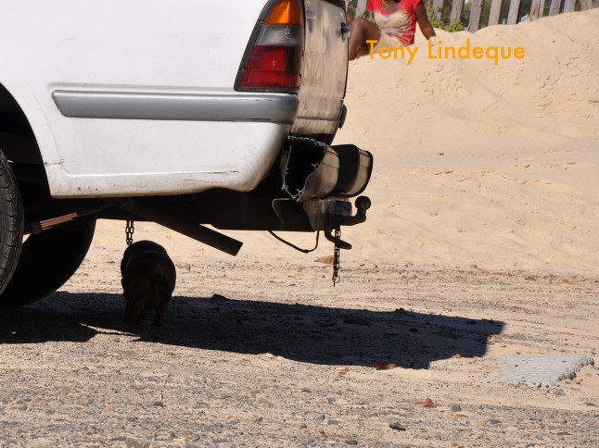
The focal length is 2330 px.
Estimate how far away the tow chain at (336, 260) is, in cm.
1207.8
